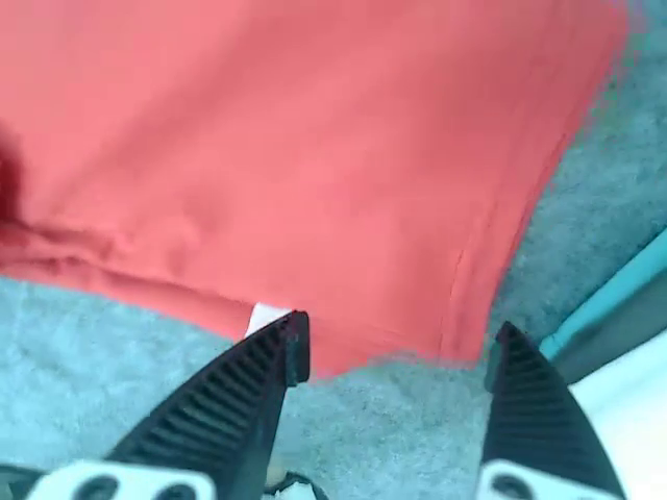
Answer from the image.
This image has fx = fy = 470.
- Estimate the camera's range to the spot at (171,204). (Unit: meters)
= 0.189
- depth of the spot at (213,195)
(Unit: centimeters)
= 18.6
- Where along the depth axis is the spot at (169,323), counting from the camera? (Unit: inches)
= 8.7
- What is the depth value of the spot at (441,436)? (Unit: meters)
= 0.250
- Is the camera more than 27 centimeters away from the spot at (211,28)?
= no
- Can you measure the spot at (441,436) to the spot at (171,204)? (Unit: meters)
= 0.180
